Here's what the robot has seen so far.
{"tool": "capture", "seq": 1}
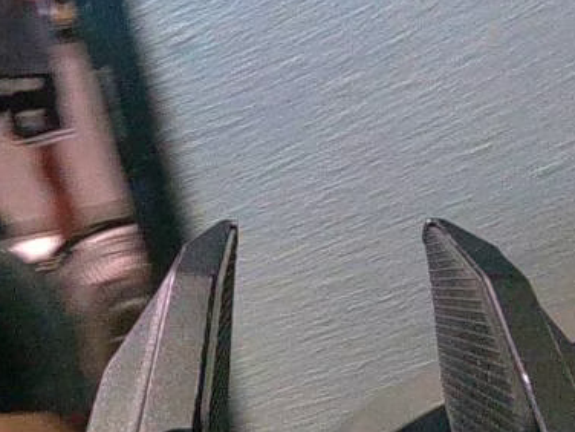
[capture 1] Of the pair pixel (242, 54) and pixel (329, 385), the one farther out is pixel (329, 385).
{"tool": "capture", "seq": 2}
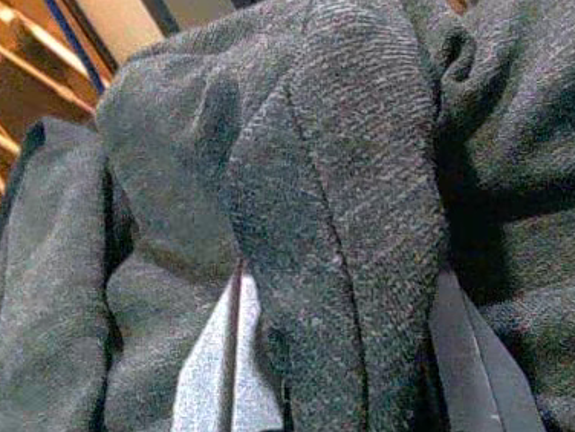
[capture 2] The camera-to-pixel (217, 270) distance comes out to 4.3 inches.
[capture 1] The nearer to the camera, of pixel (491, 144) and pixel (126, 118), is pixel (126, 118).
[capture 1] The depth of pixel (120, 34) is 10.9 inches.
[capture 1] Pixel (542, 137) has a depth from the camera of 13.6 inches.
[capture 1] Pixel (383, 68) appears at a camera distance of 12.3 inches.
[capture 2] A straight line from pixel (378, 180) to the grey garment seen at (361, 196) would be 0.1 inches long.
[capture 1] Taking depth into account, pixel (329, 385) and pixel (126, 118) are 7.6 inches apart.
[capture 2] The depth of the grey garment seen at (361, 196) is 2.8 inches.
